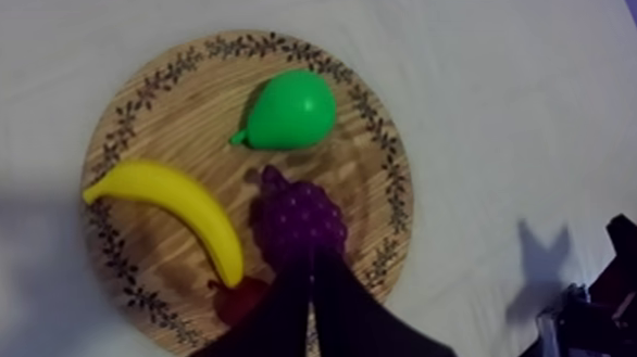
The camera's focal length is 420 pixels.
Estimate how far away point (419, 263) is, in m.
0.451
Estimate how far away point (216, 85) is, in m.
0.402
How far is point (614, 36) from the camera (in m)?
0.706
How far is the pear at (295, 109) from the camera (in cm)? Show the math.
Actual span ≈ 8.1 cm
Endpoints: (248, 109), (336, 109)
Span in the image = 336 - 248 = 88 px
Depth = focal length × actual span / span in the image = 420 × 8.1 / 88 = 38.7 cm
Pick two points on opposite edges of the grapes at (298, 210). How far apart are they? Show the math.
Actual span ≈ 8.2 cm
Endpoints: (251, 226), (332, 200)
Span in the image = √((332 - 251)² + (226 - 200)²) = 85 px
